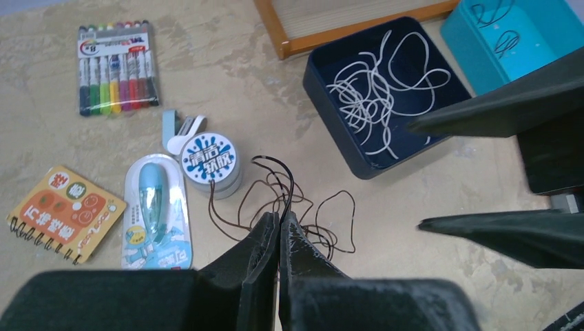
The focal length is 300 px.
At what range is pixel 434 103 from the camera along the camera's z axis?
1.493 feet

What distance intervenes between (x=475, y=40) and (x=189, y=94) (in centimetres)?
43.3

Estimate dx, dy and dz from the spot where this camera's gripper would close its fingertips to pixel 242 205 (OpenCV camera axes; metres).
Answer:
(-0.061, 0.023, 0.233)

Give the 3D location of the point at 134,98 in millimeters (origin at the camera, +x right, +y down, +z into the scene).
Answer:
(-215, -93, 391)

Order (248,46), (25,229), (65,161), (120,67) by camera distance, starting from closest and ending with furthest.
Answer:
(25,229), (65,161), (120,67), (248,46)

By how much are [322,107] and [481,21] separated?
354 mm

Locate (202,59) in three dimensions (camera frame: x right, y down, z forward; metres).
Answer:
(-0.139, -0.160, 0.435)

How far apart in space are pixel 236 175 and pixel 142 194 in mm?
119

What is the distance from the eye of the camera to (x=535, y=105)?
0.463ft

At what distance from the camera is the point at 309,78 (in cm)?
40.3

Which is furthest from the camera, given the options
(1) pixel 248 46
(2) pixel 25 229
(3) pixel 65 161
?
(1) pixel 248 46

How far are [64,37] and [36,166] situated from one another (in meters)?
0.19

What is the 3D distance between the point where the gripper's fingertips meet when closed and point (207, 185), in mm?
189

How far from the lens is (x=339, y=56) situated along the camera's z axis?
1.453 feet

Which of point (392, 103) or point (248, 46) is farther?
point (248, 46)

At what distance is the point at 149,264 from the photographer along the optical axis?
1.139 feet

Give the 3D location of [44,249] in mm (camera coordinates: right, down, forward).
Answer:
(-292, 95, 340)

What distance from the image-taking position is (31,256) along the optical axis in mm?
337

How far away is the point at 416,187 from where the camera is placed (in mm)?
416

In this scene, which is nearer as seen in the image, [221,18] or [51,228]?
[51,228]

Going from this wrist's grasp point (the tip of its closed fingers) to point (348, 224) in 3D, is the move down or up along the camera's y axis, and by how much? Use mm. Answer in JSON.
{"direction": "down", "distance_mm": 49}

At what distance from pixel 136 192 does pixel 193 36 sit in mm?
247

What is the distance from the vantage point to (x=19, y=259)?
1.099 feet

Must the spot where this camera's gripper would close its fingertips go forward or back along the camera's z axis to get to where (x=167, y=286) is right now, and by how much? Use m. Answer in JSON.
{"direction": "back", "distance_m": 0.116}

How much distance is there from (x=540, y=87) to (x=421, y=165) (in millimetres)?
303

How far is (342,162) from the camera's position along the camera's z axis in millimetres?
414

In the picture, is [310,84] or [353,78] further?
[353,78]
